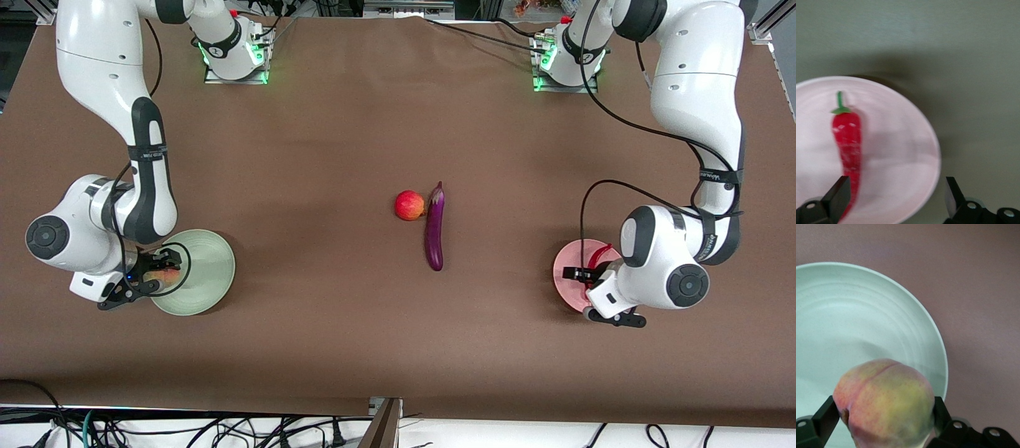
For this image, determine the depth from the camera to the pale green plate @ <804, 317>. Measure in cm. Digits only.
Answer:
18.4
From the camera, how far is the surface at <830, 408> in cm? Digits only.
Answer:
13.0
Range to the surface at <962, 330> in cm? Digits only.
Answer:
20.8
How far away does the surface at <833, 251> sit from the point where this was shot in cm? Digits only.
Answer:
18.2
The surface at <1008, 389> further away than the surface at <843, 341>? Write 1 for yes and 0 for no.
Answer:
1
